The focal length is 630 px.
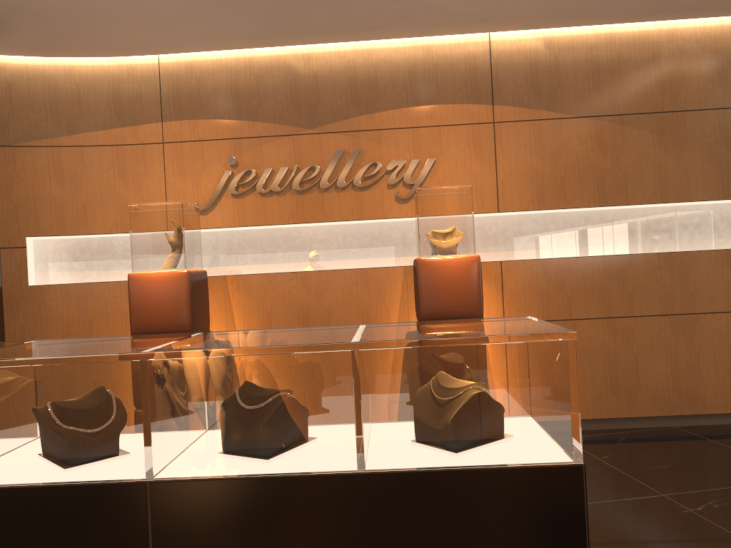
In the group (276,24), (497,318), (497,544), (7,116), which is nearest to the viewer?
(497,544)

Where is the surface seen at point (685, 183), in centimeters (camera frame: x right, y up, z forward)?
(262, 75, 519)

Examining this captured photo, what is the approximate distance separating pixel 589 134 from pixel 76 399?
15.0ft

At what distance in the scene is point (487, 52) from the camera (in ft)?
17.2

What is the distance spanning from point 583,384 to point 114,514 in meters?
4.24

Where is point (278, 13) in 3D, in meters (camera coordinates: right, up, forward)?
(-0.63, 1.88, 4.57)

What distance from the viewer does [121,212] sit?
536 cm

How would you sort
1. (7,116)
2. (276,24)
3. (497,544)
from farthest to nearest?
(7,116) → (276,24) → (497,544)

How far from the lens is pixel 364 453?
181cm

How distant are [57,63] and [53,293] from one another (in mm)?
1925

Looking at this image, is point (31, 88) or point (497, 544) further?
point (31, 88)

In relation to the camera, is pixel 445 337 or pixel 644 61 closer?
pixel 445 337

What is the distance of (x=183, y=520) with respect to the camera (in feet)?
6.00

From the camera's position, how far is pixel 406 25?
16.1 ft

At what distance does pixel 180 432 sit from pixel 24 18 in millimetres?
3883

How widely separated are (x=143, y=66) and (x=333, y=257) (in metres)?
2.29

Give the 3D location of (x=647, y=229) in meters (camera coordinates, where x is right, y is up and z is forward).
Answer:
(2.32, 0.37, 5.21)

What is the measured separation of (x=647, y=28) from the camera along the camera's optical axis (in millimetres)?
5193

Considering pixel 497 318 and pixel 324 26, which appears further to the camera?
pixel 324 26

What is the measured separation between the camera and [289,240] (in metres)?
5.33

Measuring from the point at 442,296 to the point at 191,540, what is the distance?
9.50ft

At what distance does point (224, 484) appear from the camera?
71.7 inches

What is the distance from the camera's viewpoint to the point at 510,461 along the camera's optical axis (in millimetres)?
1795
